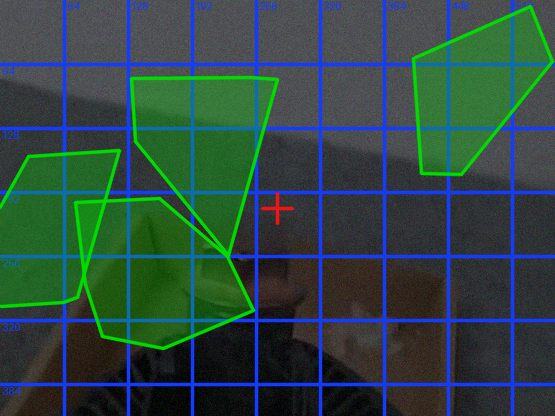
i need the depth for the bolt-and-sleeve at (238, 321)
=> 4.4 inches.
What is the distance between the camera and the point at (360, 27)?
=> The depth is 17.5 inches.
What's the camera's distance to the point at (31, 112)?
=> I'd say 19.8 inches.
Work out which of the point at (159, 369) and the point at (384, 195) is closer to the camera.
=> Pretty sure it's the point at (159, 369).
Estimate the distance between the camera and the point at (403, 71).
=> Maybe 17.9 inches.
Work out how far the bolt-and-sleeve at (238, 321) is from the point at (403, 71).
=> Around 14.6 inches.
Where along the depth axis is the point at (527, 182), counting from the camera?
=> The camera is 18.9 inches from the point at (527, 182).
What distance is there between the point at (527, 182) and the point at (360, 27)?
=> It comes to 6.3 inches.
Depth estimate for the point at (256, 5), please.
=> Close to 18.0 inches.
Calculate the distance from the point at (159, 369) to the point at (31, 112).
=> My estimate is 17.0 inches.
